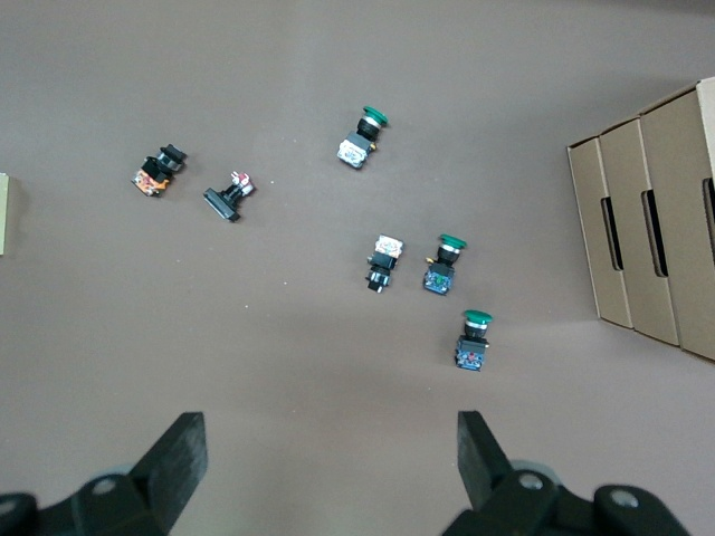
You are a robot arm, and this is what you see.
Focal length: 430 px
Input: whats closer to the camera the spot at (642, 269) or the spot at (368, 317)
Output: spot at (642, 269)
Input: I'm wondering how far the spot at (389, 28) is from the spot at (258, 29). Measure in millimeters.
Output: 183
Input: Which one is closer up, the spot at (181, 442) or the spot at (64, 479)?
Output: spot at (181, 442)
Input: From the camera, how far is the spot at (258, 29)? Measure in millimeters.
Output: 601
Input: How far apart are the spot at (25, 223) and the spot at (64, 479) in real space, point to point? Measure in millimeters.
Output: 405
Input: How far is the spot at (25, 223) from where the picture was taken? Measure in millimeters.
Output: 649
